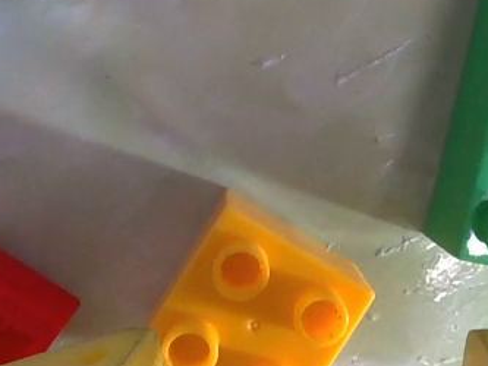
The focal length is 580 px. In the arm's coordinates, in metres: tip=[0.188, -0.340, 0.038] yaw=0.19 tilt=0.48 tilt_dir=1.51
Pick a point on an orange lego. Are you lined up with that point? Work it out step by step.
Orange lego: at (257, 316)
Spot straight below the gripper: (307, 309)
Gap right in the image ≈ -0.008 m
Gap up in the image ≈ -0.001 m
Image right, in the arm's axes = (cos(yaw), sin(yaw)) = (cos(0.19), sin(0.19)) = (0.982, 0.189)
Image up, in the arm's axes = (-sin(yaw), cos(yaw)) = (-0.189, 0.982)
Move = gap right × image right + gap up × image up = -0.008 × (0.982, 0.189) + (-0.001) × (-0.189, 0.982) = (-0.008, -0.002) m
Goal = tip + move = (0.188, -0.340) + (-0.008, -0.002) = (0.180, -0.342) m
Distance to move = √((-0.008)² + (-0.002)²) = 0.008 m
Lined up (within 0.02 m)? 0.008 < 0.02, so yes
